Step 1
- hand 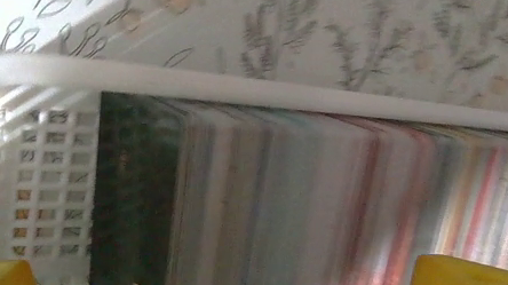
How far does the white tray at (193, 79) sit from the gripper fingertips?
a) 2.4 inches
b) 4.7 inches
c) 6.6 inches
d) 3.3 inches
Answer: a
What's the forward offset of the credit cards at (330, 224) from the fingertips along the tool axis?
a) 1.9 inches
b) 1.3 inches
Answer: a
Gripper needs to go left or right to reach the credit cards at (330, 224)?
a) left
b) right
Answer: b
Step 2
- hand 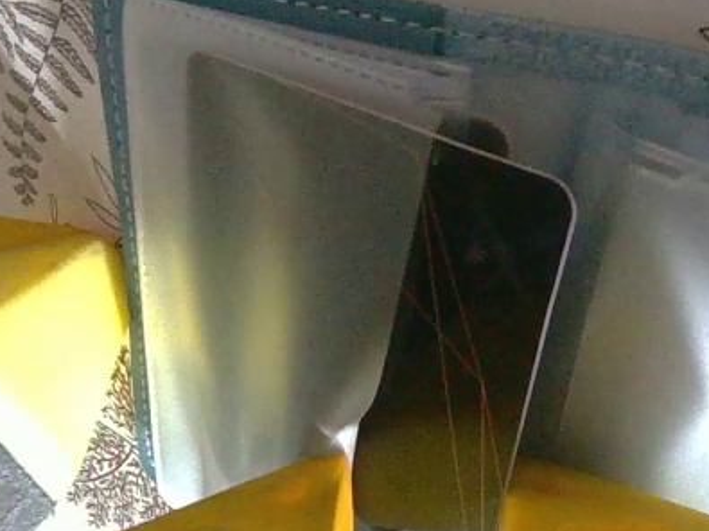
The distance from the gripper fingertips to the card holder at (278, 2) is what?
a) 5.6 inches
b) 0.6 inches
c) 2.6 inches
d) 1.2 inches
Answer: c
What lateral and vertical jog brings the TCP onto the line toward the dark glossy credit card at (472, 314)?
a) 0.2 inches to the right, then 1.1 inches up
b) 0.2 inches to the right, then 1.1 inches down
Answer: a
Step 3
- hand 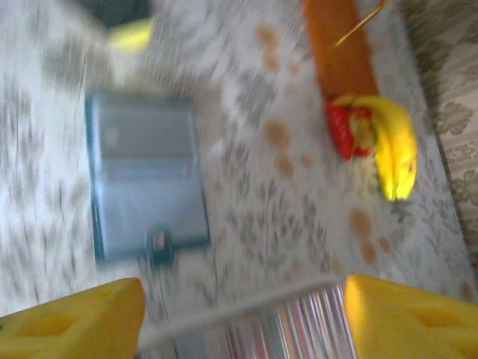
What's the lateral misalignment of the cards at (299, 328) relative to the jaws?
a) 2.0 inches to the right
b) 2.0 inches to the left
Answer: a
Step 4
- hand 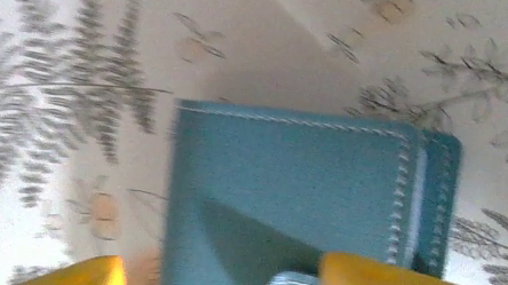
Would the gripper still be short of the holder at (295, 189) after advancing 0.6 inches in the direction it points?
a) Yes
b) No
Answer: a
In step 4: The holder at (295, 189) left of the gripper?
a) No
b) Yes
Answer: a
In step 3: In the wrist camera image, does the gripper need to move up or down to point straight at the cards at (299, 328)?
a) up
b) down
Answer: b
